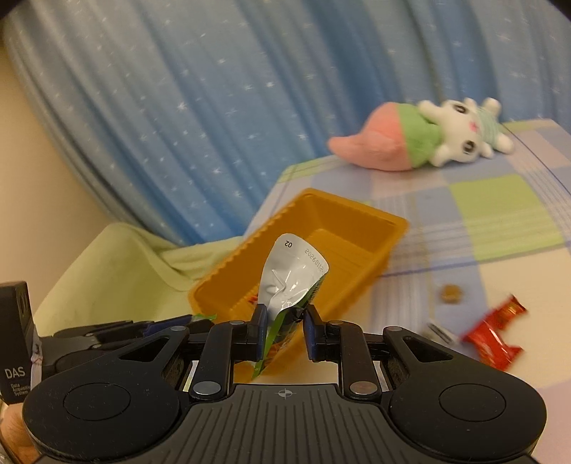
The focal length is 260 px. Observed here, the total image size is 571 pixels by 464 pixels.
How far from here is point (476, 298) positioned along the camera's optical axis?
0.24 metres

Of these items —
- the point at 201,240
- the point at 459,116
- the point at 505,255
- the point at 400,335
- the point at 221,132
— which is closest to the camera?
the point at 400,335

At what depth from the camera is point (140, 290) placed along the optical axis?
1.10 metres

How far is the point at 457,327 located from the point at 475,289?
54mm

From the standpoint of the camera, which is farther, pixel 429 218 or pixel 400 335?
pixel 429 218

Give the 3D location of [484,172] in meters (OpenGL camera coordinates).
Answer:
(0.355, 0.132, -0.363)

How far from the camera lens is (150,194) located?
3.628ft

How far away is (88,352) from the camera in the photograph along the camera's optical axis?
14.3 cm

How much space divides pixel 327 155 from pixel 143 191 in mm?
851

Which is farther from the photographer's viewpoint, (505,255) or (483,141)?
(483,141)

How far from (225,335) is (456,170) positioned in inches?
19.43

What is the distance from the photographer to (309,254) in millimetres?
123

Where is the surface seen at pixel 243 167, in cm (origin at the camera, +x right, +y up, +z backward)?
(-13.8, 26.9, -87.9)

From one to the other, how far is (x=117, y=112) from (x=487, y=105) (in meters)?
1.18

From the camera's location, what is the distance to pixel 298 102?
655 millimetres

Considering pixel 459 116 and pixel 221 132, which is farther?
pixel 221 132

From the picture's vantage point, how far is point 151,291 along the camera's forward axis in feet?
3.75

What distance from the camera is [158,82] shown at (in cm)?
66.9

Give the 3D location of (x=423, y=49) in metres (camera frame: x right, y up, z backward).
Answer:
(0.318, 0.452, -0.426)

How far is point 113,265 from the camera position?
1.00 metres

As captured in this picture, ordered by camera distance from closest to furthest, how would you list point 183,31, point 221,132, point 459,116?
point 459,116, point 183,31, point 221,132

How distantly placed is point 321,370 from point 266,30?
2.434ft

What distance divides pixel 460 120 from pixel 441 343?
38.1 centimetres
